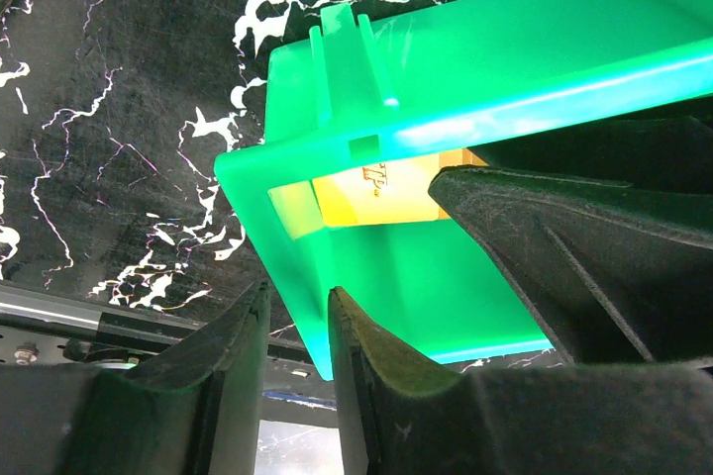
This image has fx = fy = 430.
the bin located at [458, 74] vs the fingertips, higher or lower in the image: Higher.
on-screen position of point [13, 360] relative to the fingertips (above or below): Below.
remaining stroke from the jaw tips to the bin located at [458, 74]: 1.7 centimetres.
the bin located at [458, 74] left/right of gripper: Right.
